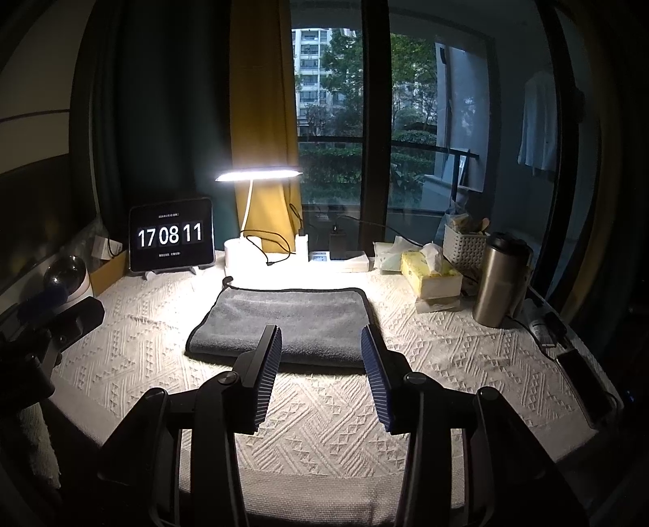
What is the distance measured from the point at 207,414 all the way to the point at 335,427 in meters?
0.24

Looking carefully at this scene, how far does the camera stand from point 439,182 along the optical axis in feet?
7.29

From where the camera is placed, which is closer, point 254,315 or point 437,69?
point 254,315

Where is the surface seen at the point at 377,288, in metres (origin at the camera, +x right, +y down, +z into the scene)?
(0.124, 0.051, 0.539)

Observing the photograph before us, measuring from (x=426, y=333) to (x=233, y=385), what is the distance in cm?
39.4

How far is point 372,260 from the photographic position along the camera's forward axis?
0.66m

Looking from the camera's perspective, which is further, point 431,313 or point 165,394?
point 431,313

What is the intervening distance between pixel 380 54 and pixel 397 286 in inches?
25.02

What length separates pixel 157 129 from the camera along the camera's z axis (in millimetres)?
494

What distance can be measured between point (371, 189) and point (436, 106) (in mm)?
2125

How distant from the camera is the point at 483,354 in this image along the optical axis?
0.33 m

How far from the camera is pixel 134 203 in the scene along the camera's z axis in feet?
1.89

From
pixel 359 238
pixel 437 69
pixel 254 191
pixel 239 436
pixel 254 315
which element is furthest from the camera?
pixel 437 69

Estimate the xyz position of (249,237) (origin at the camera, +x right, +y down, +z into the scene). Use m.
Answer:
(-0.181, -0.068, 0.609)

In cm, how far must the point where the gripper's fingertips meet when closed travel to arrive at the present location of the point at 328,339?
24.5

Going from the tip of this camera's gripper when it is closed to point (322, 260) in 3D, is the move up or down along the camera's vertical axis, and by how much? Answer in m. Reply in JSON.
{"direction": "up", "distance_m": 0.046}

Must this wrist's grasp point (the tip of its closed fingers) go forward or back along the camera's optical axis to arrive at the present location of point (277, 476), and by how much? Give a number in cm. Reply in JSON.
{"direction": "forward", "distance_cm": 5.9}

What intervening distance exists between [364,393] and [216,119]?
2.093 feet

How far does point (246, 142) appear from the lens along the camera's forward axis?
510 mm

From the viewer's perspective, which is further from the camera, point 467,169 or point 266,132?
point 467,169

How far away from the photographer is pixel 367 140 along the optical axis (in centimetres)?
65.8

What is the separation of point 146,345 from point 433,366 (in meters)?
0.47

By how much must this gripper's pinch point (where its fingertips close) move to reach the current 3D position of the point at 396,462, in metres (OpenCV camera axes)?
(0.081, 0.178, 0.070)

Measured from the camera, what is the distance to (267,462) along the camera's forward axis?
0.20 metres

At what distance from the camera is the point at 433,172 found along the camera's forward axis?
7.317ft

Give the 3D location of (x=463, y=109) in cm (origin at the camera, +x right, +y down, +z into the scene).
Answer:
(142.7, -156.3, 186.2)

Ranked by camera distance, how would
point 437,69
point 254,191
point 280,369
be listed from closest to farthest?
point 280,369 → point 254,191 → point 437,69
